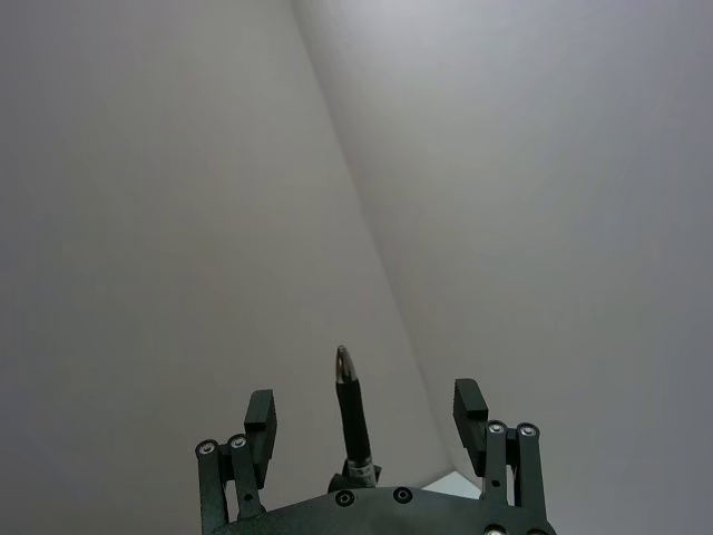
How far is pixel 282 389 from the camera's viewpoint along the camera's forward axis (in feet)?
2.640

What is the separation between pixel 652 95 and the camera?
0.287 meters

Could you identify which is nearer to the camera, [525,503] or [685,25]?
[525,503]

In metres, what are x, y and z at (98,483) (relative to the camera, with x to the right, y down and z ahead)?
(-0.413, 0.348, 0.703)

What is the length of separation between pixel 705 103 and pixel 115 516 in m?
0.903

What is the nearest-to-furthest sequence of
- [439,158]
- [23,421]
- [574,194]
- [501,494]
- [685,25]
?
[501,494] → [685,25] → [574,194] → [439,158] → [23,421]

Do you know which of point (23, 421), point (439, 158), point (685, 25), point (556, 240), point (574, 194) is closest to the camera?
point (685, 25)

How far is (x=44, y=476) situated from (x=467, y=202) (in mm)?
756

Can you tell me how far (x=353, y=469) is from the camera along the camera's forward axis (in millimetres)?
210

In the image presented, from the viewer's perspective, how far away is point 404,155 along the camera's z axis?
0.627 m

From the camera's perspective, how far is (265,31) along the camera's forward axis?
831mm

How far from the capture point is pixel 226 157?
31.27 inches

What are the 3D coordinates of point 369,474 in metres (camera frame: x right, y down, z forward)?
(0.007, 0.100, 0.211)

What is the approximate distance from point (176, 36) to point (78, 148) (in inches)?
10.32

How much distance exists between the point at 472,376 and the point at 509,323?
6.80 inches

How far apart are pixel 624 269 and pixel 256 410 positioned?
1.089ft

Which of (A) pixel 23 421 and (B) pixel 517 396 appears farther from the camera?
(A) pixel 23 421

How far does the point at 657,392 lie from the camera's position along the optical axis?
371mm

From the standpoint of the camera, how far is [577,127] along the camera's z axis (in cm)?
34.8

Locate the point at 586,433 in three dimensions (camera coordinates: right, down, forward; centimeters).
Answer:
(25.6, 18.2, 47.9)

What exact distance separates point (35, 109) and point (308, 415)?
0.690m

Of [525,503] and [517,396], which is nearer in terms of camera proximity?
[525,503]

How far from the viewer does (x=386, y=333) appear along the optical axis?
0.883 meters
